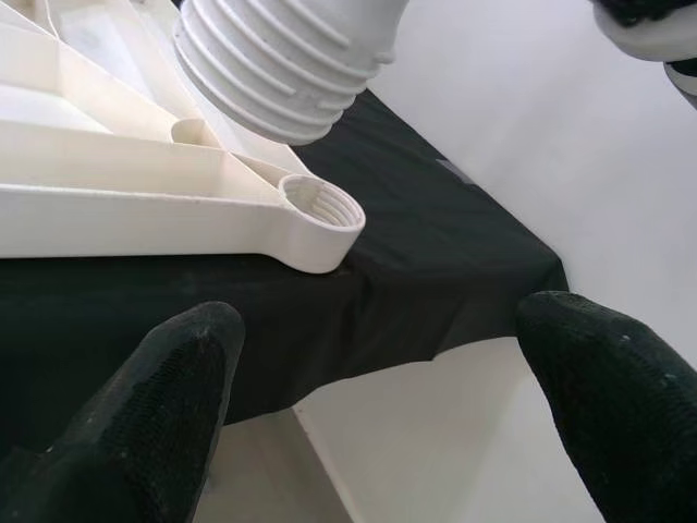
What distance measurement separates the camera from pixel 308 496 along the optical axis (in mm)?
890

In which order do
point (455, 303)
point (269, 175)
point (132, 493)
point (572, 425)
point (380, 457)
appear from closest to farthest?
point (132, 493), point (572, 425), point (269, 175), point (455, 303), point (380, 457)

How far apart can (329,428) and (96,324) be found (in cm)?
74.8

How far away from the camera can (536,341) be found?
91 mm

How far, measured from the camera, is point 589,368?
7.5 cm

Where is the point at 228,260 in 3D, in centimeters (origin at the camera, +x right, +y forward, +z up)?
(-6.9, 25.0, -0.1)

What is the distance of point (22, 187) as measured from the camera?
16.5 centimetres

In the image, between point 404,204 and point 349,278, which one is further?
point 404,204

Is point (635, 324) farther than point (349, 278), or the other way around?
point (349, 278)

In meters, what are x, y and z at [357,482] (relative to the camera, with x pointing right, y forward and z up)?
(0.012, 0.836, -0.421)

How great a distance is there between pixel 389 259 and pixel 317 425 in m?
0.643

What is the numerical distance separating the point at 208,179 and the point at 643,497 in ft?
0.806

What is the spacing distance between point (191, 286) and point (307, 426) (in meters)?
0.765

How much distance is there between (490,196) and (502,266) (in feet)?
0.562

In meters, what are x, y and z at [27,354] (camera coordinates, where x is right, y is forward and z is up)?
(-0.129, 0.177, -0.038)

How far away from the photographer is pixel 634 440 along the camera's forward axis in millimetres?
66

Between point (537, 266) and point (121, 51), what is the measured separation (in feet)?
1.519

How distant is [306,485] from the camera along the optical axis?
2.928ft

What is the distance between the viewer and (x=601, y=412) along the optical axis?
0.239 feet

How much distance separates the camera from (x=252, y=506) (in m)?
0.863

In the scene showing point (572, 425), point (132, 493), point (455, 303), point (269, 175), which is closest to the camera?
point (132, 493)

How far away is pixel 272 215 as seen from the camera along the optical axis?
23.3 centimetres

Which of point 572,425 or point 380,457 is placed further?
point 380,457
